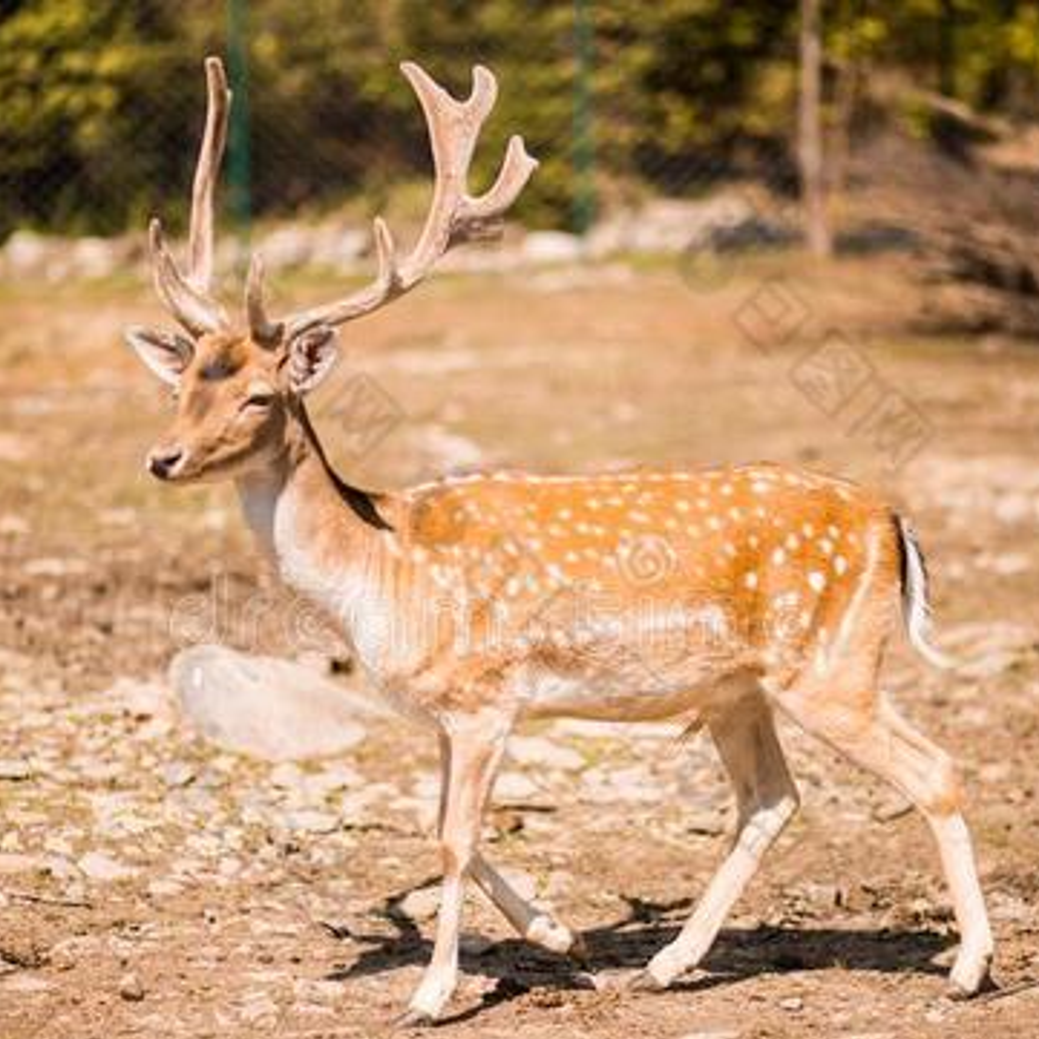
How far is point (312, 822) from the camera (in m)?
15.211
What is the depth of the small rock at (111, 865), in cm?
1405.5
